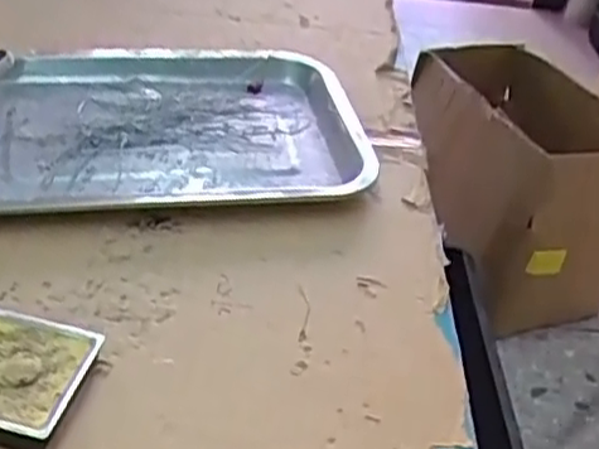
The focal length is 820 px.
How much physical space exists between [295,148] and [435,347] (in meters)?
0.208

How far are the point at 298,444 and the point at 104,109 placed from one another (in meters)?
0.326

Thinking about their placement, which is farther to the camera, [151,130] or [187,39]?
[187,39]

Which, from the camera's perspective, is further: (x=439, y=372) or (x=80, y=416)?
(x=439, y=372)

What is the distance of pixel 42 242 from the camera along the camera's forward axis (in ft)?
1.641

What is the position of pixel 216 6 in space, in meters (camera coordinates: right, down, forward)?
(-0.082, -0.214, 0.802)

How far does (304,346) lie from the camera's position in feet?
1.528

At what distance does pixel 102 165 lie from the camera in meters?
0.574

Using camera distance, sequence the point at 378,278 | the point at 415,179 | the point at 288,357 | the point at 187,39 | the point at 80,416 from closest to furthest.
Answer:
the point at 80,416, the point at 288,357, the point at 378,278, the point at 415,179, the point at 187,39

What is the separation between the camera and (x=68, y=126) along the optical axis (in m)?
0.600

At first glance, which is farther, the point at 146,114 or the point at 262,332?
the point at 146,114

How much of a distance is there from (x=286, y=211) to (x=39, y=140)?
0.619ft

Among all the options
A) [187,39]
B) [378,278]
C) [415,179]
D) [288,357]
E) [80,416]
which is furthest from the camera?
[187,39]

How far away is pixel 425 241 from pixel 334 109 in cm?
14.6

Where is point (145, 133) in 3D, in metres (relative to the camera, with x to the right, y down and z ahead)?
(-0.115, -0.068, 0.608)

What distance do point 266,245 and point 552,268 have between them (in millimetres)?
1067

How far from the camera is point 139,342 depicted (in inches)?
17.88

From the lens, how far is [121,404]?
1.373 feet

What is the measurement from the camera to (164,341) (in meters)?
0.456

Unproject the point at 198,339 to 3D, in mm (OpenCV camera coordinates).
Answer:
(-57, 65, 461)

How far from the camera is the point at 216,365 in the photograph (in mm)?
446

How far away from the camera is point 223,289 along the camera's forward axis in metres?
0.492

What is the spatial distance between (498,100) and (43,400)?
135.9cm
